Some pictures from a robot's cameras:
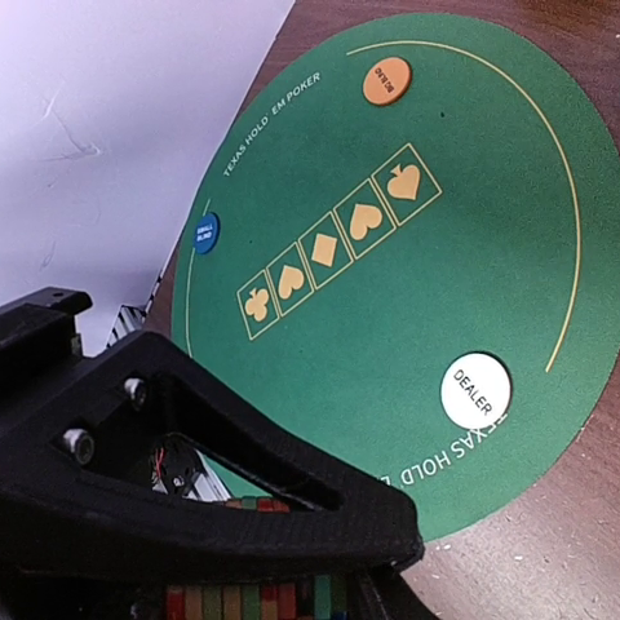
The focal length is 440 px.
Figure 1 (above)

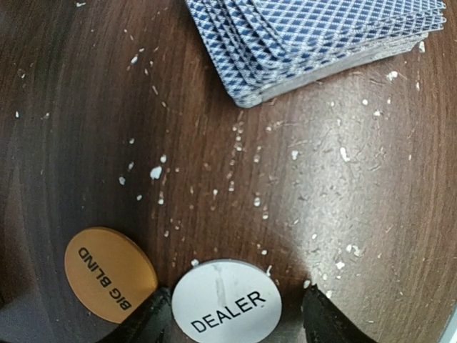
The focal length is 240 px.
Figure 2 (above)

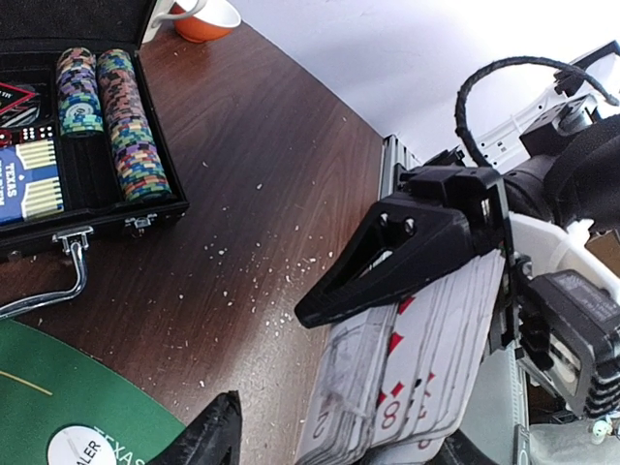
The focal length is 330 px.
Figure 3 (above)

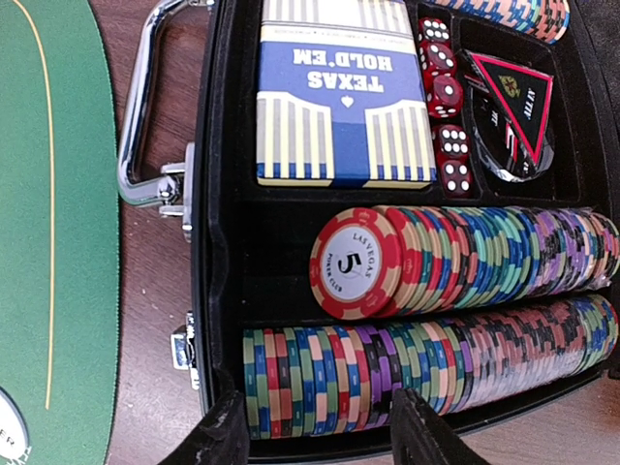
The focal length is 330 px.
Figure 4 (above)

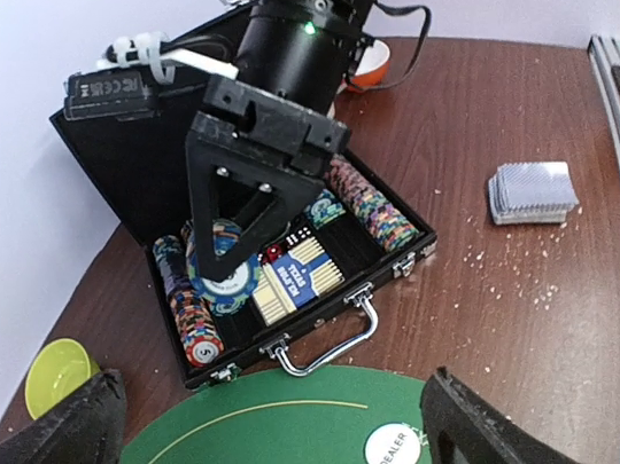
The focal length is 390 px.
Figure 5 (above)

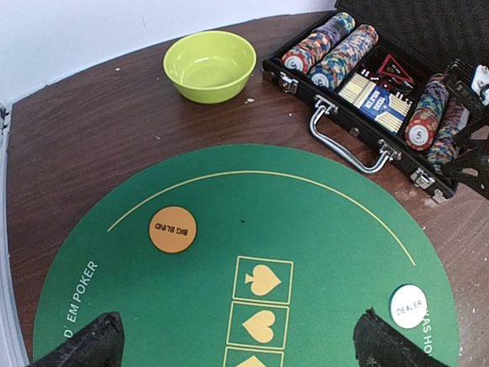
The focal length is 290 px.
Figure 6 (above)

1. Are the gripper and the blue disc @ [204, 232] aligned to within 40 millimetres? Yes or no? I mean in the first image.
no
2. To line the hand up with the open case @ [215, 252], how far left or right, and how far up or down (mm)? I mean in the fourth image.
left 32, up 42
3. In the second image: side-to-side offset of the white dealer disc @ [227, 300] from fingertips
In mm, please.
left 4
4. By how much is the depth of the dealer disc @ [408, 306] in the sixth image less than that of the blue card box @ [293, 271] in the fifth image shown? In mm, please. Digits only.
149
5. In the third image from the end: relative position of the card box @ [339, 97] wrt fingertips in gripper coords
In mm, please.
right 7, up 86, forward 59
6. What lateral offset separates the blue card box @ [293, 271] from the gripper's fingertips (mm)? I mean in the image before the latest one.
right 19
